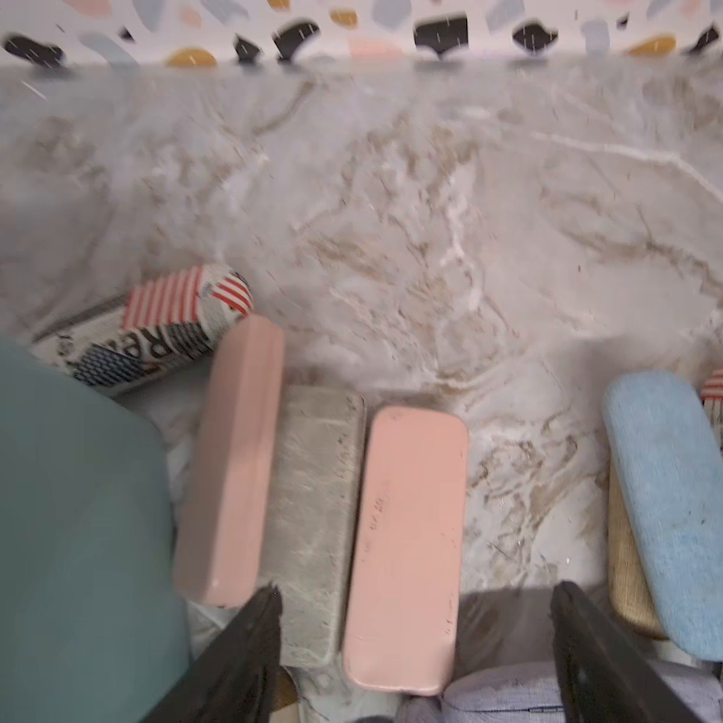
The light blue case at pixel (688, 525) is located 215 mm from the end effector's fingertips.
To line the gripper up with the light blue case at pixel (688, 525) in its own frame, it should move 160 mm to the right and 91 mm down.
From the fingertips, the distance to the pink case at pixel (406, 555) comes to 172 mm.
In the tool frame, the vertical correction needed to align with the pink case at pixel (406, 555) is 123 mm down.
